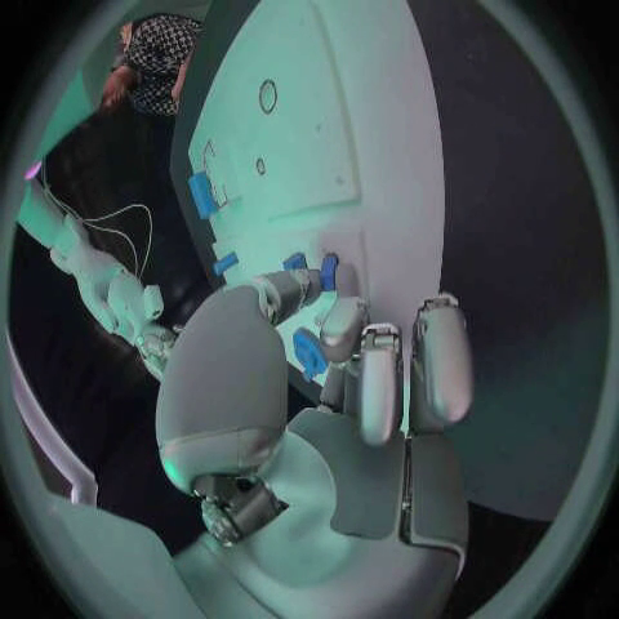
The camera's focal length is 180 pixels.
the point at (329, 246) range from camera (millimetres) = 132
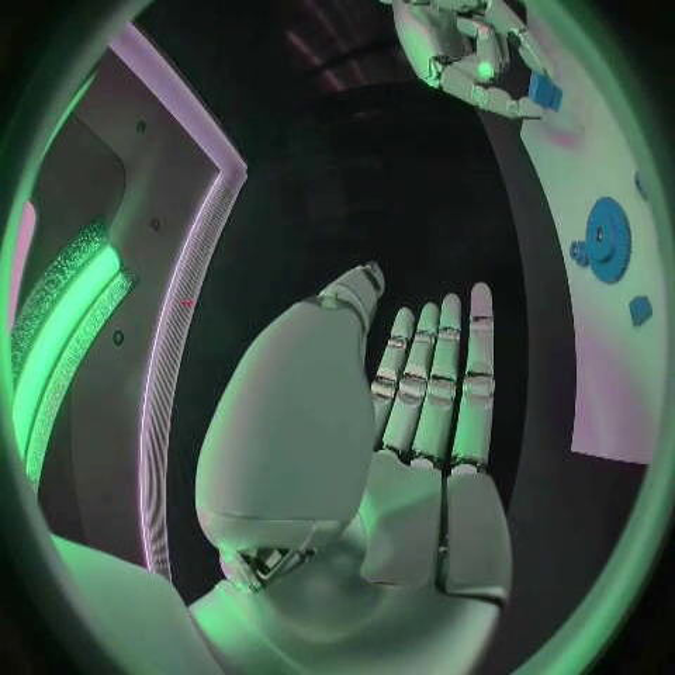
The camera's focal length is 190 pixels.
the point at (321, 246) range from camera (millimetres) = 823
